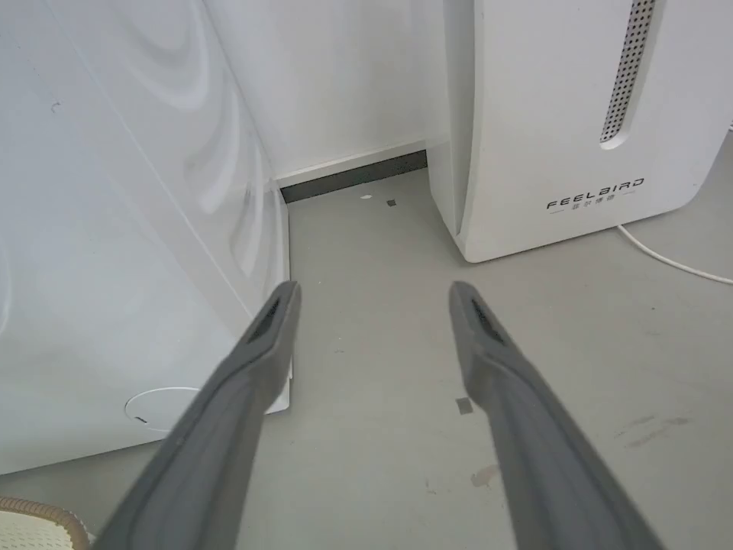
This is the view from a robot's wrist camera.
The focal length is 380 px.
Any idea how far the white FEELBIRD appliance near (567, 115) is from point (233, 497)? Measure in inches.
About 19.5 in apart.
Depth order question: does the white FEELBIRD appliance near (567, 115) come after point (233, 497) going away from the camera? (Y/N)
Y
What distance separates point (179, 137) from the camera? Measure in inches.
Depth: 14.0 in.
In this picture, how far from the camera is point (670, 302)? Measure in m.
0.501 m or so.
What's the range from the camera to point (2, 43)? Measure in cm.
Around 17.6 cm.
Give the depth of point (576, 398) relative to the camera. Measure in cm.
I'd say 44.5 cm.
